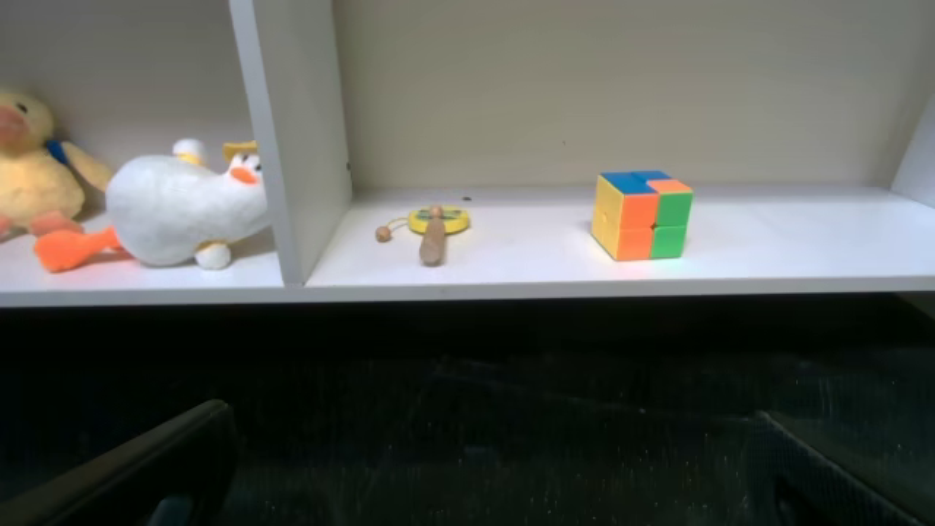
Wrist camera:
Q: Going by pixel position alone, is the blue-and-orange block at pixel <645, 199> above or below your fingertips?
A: above
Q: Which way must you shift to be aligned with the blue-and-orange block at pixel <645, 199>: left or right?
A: right
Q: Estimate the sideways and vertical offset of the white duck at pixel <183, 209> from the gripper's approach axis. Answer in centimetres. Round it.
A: left by 19 centimetres; down by 4 centimetres
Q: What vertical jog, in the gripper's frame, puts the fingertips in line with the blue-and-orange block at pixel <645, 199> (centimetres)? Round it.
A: down by 3 centimetres
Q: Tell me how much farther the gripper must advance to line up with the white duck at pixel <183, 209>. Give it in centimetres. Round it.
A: 22 centimetres
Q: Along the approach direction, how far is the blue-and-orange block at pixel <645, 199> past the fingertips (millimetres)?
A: 232 millimetres
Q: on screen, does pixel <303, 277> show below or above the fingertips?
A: above
